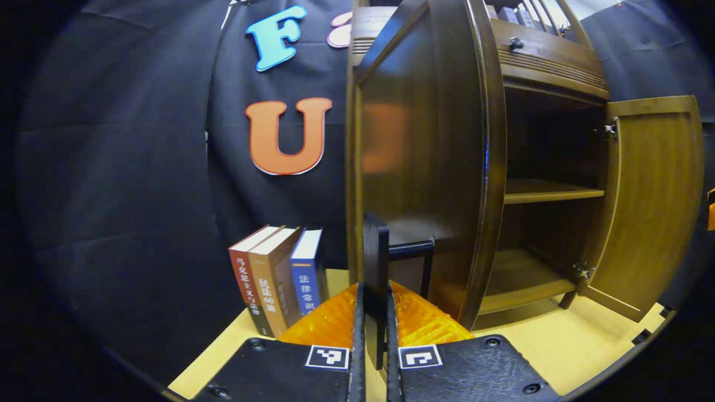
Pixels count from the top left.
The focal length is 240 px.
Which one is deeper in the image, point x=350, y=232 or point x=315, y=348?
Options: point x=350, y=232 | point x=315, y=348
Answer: point x=350, y=232
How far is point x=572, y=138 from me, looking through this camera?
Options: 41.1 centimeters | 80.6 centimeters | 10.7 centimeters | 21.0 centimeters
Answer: 41.1 centimeters
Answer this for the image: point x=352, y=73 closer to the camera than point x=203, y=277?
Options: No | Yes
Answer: Yes
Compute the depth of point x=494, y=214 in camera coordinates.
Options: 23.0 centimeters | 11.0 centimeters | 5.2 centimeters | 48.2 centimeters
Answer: 11.0 centimeters
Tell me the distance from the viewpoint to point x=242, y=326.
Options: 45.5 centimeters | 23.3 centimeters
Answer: 45.5 centimeters
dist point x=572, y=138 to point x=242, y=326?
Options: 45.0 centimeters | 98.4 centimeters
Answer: 98.4 centimeters
